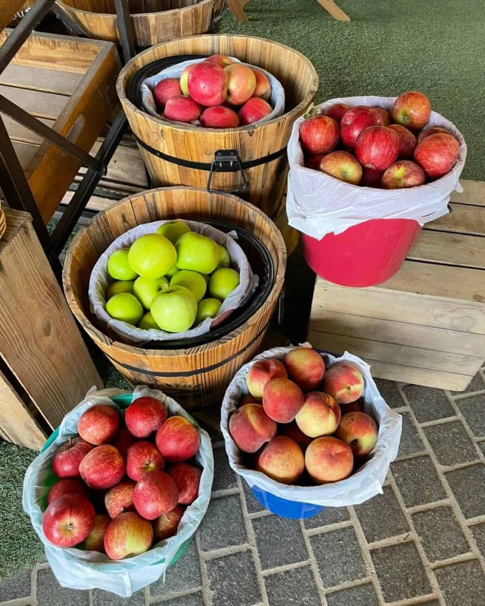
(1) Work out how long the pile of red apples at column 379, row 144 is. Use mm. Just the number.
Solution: 277
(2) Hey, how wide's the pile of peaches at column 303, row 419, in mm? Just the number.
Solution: 242
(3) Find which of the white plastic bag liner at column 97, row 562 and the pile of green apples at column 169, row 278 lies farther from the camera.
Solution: pile of green apples
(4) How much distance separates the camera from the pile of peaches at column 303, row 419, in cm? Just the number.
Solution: 121.3
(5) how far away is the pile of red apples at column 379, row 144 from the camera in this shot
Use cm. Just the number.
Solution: 118.6
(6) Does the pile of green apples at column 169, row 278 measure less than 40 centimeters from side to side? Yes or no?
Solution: Yes.
